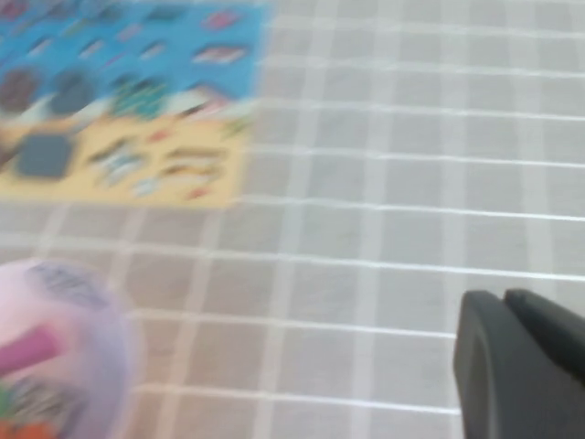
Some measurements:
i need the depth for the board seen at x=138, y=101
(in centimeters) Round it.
The depth is 39cm.

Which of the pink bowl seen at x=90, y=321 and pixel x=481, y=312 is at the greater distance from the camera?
The pink bowl seen at x=90, y=321, by depth.

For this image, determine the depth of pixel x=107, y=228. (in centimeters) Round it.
About 34cm from the camera.

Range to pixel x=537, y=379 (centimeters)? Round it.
It's 8cm away.

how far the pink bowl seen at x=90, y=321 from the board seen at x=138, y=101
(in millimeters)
165mm

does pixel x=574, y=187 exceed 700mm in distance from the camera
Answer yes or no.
No

